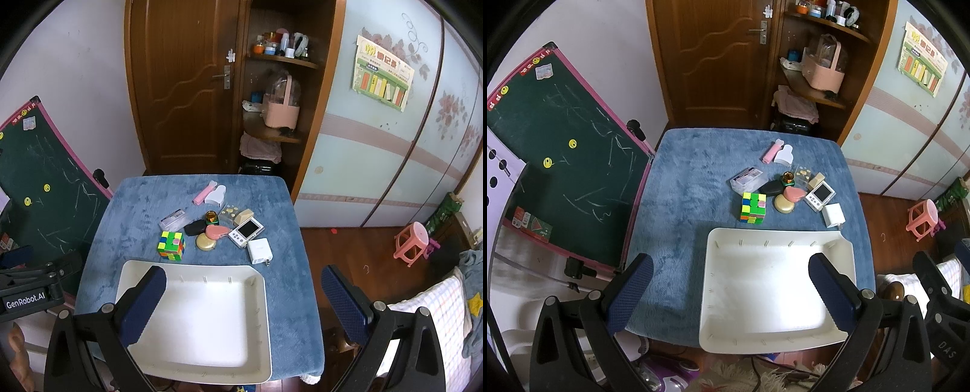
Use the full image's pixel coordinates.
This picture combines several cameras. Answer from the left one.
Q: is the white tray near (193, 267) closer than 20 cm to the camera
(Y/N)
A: N
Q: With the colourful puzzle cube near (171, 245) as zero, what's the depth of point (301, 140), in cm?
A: by 43.7 cm
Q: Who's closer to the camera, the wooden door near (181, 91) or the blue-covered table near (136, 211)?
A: That's the blue-covered table.
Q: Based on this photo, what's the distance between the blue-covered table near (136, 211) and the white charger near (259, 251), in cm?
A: Around 40.9 cm.
